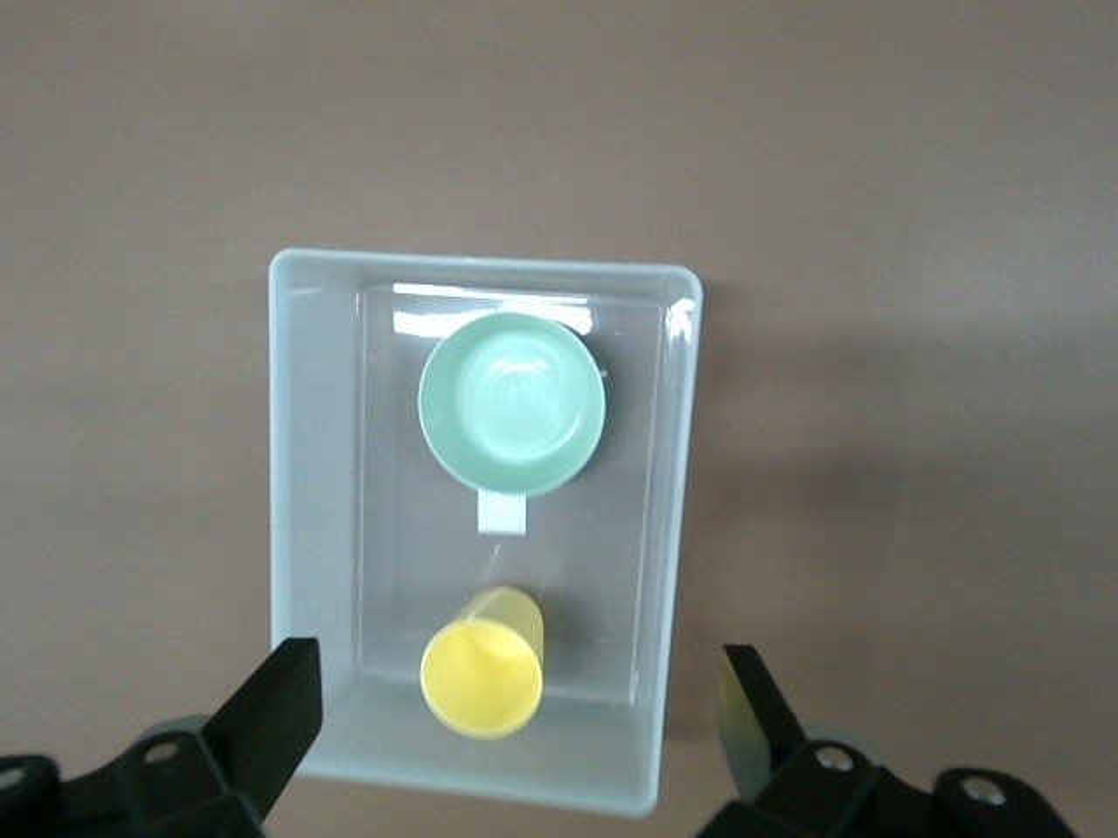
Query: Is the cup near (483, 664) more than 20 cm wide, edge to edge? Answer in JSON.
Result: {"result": false}
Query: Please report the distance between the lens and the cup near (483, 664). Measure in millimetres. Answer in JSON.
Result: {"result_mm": 464}
